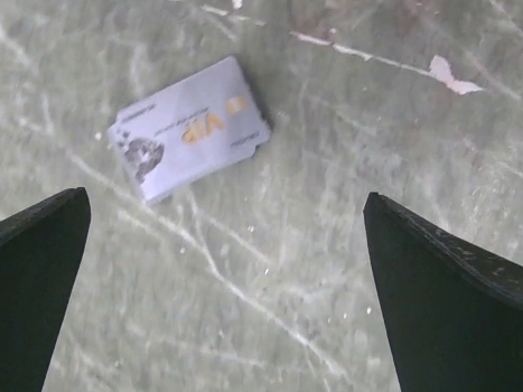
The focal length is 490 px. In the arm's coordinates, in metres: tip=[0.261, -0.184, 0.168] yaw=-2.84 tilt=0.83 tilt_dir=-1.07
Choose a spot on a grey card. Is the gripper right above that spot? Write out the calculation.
Grey card: pixel (195, 129)
Going straight down, the gripper lands at: (289, 154)
Gap right in the image ≈ -0.057 m
Gap up in the image ≈ 0.016 m
Image right, in the arm's axes = (cos(yaw), sin(yaw)) = (cos(-2.84), sin(-2.84)) = (-0.955, -0.297)
Image up, in the arm's axes = (-sin(yaw), cos(yaw)) = (0.297, -0.955)
Move = gap right · image right + gap up · image up = -0.057 · (-0.955, -0.297) + 0.016 · (0.297, -0.955) = (0.059, 0.002) m
New position = tip + move = (0.261, -0.184) + (0.059, 0.002) = (0.320, -0.182) m
Length of the move = √(0.059² + 0.002²) = 0.059 m
Lined up (within 0.02 m)? 0.059 ≥ 0.02, so no
